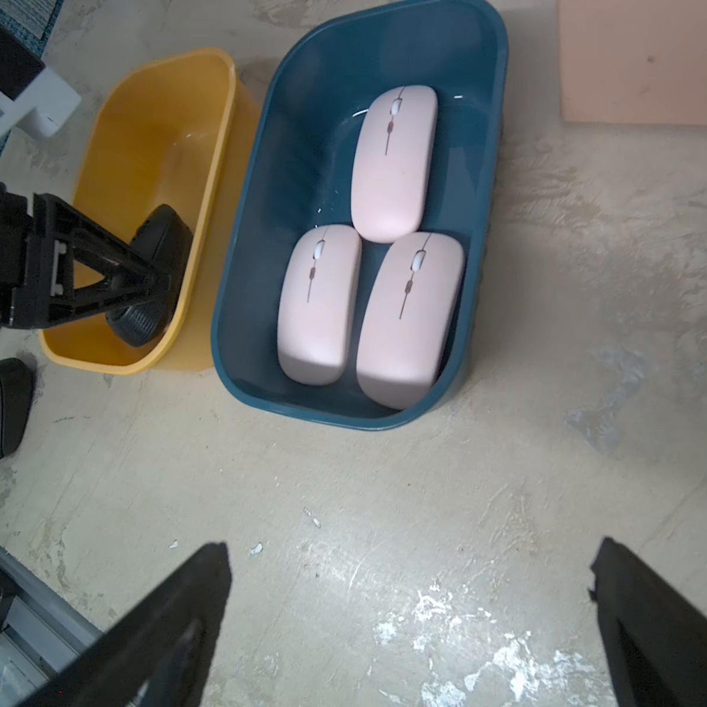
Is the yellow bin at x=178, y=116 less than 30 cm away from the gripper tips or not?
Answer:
no
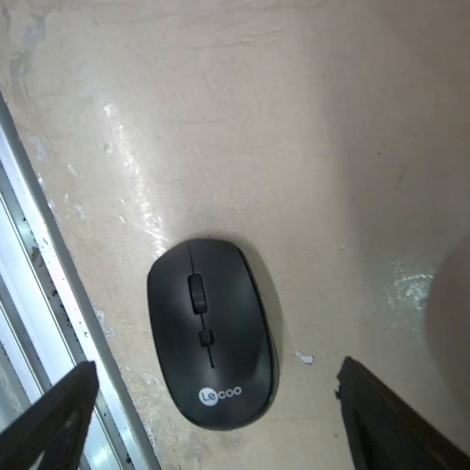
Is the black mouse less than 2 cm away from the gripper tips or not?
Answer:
no
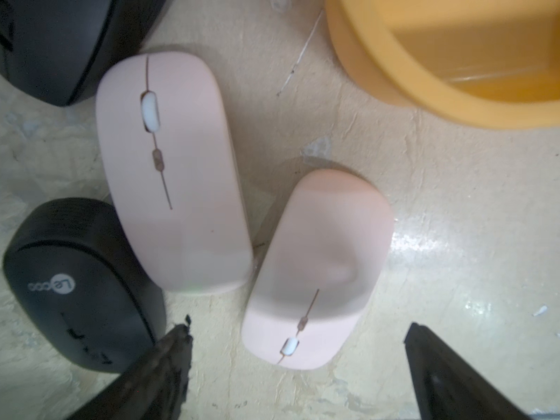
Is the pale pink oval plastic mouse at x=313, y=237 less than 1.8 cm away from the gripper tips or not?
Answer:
no
